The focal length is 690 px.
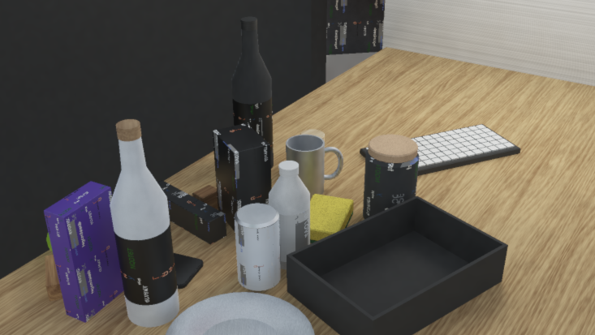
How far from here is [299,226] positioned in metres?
1.064

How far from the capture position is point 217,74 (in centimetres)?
184.8

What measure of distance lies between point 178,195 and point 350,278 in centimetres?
34.5

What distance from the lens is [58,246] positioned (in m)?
0.937

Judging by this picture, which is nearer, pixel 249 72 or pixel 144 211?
pixel 144 211

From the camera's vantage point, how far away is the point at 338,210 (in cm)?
120.0

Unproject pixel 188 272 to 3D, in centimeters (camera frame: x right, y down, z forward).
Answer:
(-17.0, 16.5, 107.9)

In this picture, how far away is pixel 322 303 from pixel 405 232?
261 millimetres

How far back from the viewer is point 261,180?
115.0 centimetres

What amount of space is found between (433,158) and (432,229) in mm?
272

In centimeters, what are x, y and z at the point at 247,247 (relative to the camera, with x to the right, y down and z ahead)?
(-7.2, 11.7, 101.0)

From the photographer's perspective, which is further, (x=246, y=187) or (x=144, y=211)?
(x=246, y=187)

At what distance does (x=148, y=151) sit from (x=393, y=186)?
0.762 m

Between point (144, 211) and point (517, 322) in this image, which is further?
point (517, 322)

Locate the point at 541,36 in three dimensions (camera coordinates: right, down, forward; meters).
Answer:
(0.616, -0.331, 1.788)

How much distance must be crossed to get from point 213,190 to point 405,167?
0.344 metres

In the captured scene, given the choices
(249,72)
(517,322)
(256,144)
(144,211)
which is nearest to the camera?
(144,211)

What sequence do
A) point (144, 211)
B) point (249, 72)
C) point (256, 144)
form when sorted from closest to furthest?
point (144, 211) → point (256, 144) → point (249, 72)

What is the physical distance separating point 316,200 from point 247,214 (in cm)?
23.8

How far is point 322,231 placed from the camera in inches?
45.08

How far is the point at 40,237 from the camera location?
1478mm

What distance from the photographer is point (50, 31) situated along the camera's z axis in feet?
4.481

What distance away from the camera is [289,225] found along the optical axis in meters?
1.058
